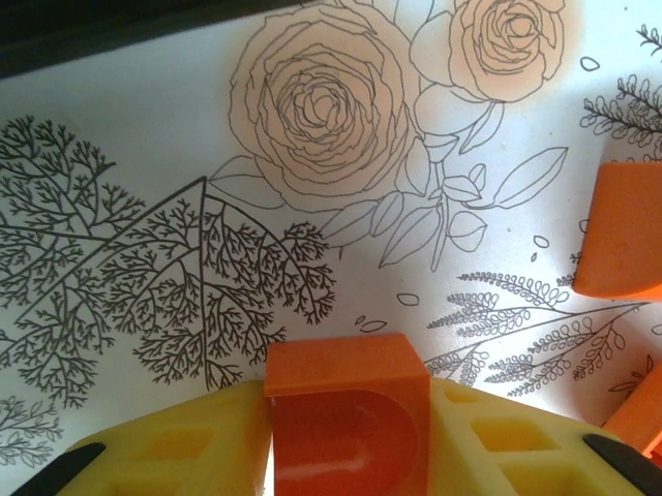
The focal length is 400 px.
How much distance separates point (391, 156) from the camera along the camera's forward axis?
8.7 centimetres

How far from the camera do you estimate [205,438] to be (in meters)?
0.070

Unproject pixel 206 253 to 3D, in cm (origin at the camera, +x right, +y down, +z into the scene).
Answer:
(-2.7, 0.1, 8.6)

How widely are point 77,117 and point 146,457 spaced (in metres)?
0.064

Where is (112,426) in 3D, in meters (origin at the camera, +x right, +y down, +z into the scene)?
(-0.051, 0.040, 0.091)

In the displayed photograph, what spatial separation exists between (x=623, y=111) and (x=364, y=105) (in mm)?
60

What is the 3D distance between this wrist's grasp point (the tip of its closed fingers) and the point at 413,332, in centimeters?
2.2

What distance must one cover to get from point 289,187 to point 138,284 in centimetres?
3.8

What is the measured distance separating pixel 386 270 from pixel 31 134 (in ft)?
0.251

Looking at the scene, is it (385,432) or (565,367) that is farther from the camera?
(565,367)

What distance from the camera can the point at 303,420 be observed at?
0.079m

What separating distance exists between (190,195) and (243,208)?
11mm

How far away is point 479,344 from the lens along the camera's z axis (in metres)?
0.099

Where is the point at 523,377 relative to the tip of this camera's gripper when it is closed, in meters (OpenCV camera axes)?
(0.047, -0.001, 0.009)

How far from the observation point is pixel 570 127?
0.090 metres

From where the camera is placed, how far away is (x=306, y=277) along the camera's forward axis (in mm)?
90

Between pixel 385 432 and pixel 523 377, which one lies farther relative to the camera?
pixel 523 377

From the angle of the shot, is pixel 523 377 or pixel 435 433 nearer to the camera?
pixel 435 433

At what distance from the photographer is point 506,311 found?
9.8cm

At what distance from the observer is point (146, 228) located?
0.083 meters

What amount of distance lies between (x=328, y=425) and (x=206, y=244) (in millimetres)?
45

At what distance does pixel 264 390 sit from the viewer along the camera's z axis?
78mm

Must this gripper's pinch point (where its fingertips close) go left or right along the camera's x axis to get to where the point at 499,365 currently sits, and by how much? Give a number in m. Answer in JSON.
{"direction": "right", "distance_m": 0.039}

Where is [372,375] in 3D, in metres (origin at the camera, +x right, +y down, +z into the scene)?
(0.008, 0.025, 0.079)
